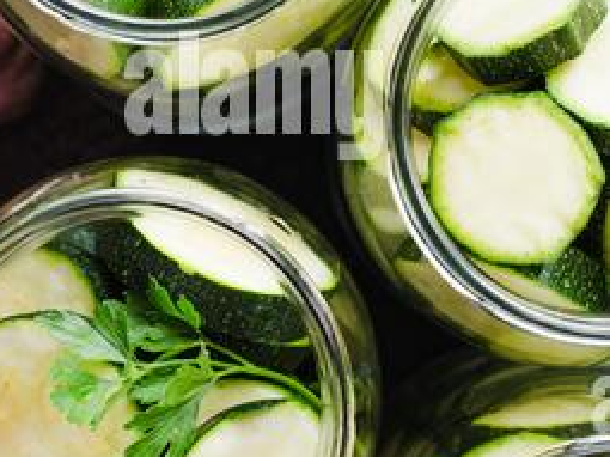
**What is the distance between the fresh parsley sprig @ [144, 372] and the sliced zucchini @ [37, 451], measured point to point? Measure in millimeters. Reply in plain English.**
About 29 millimeters, straight-line.

